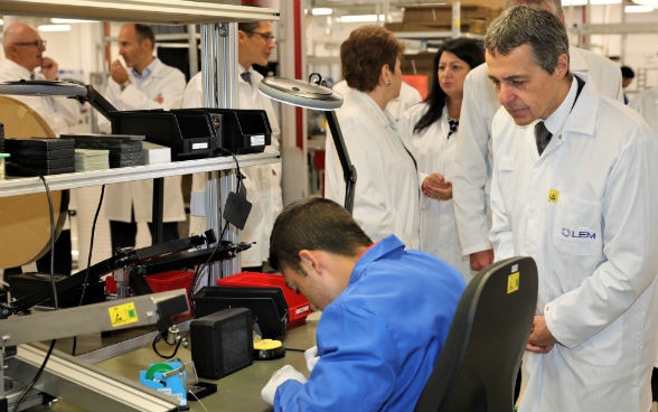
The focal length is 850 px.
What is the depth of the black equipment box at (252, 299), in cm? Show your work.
Edges: (192, 310), (288, 312)
Real size: about 28.5 cm
Apparent size = sqrt((288 - 192)^2 + (312 - 310)^2) = 96 px
Distance from the camera = focal length * real size / apparent size = 850 * 28.5 / 96 = 252.3 cm
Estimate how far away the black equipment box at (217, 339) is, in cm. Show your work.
Edges: (221, 310), (221, 378)
Real size: about 18.0 cm
Apparent size = 378 - 310 = 68 px
Distance from the camera = focal length * real size / apparent size = 850 * 18.0 / 68 = 225.0 cm
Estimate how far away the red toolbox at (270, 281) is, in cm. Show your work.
Edges: (222, 277), (302, 322)
Real size: about 29.7 cm
Apparent size = sqrt((302 - 222)^2 + (322 - 277)^2) = 92 px
Distance from the camera = focal length * real size / apparent size = 850 * 29.7 / 92 = 274.4 cm
